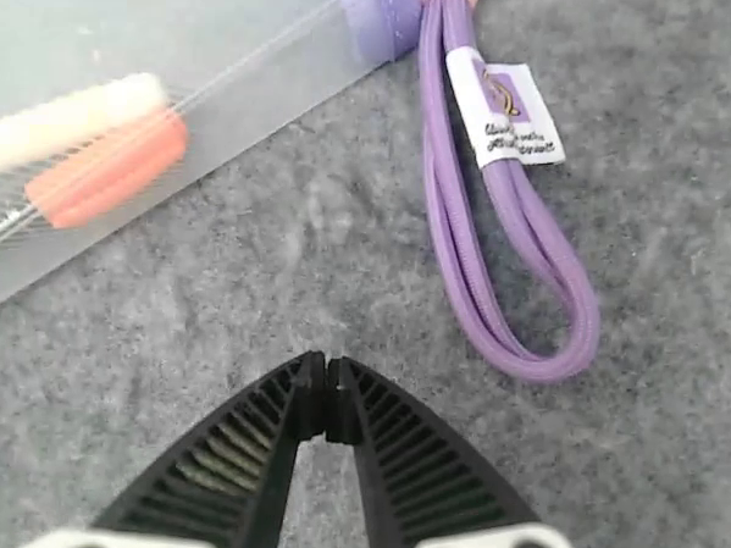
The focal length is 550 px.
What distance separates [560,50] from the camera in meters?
0.190

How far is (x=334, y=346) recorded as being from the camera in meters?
0.174

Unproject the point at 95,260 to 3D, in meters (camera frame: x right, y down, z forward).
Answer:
(-0.089, -0.004, 0.184)

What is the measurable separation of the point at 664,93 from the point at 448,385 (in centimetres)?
12.2

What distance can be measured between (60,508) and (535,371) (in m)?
0.148

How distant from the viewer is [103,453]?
171 mm

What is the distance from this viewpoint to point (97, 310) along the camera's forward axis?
0.180m

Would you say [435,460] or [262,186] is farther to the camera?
[262,186]

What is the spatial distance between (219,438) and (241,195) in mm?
102

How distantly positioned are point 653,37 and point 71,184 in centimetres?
19.8

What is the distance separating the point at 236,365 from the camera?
0.174 meters

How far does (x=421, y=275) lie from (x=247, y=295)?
5.7 cm

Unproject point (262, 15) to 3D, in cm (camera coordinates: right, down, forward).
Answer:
(-3.4, -8.6, 18.6)

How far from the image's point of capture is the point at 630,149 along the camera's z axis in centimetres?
18.2

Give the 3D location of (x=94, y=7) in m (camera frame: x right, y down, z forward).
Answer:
(-0.091, -0.090, 0.188)

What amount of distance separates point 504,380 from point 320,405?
2.67 inches

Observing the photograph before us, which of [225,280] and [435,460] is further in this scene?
[225,280]

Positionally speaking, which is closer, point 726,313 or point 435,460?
point 435,460

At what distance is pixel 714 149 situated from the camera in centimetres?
18.0

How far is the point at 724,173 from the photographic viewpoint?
17.8 cm

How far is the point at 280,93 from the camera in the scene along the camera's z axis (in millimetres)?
189
